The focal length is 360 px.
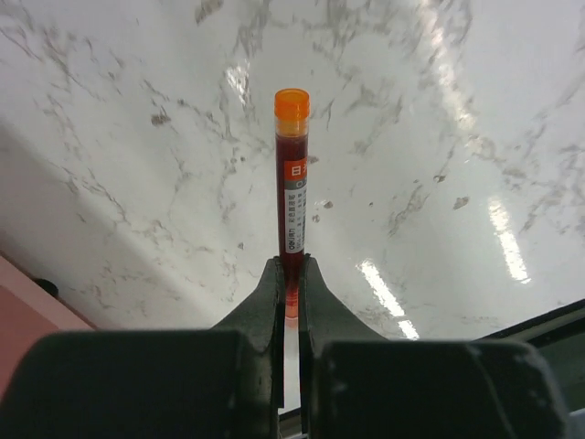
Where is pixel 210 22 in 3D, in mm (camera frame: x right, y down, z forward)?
(-42, -96, 172)

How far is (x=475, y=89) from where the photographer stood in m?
0.194

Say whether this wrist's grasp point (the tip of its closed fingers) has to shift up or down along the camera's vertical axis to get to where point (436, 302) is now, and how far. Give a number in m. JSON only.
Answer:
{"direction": "down", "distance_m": 0.045}

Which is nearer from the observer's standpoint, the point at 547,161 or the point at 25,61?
the point at 25,61

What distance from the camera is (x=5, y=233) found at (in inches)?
9.04

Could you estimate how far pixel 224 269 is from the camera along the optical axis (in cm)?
25.2

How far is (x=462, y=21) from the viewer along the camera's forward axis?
6.93 inches

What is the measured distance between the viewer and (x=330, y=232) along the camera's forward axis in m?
0.239

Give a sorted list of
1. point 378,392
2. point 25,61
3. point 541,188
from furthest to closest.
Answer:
1. point 541,188
2. point 25,61
3. point 378,392

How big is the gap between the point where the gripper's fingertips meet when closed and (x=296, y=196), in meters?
0.047

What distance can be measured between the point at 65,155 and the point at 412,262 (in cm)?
23.2

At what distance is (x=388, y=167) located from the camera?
8.50 inches

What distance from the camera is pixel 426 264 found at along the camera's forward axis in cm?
25.7

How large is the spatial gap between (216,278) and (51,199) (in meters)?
0.114

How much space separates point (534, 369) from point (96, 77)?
215mm

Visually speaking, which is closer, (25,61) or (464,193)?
(25,61)

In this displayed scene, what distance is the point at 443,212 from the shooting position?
23.4 cm

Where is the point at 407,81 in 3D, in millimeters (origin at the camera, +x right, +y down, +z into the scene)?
(58, -74, 190)

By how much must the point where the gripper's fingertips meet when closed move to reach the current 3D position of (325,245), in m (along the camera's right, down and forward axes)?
(0.021, -0.002, 0.095)

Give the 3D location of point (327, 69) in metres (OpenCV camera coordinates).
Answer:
(0.016, -0.079, 0.186)

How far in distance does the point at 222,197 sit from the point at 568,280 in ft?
0.867

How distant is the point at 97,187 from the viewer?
21.5cm

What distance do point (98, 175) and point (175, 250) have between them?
66 mm

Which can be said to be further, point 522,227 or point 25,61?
point 522,227

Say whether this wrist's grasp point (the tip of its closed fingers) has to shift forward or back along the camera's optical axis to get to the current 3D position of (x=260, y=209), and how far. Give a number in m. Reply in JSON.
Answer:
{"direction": "forward", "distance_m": 0.078}

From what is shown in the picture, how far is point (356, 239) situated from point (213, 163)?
106 mm

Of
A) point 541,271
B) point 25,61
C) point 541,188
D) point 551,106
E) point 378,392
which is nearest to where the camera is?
point 378,392
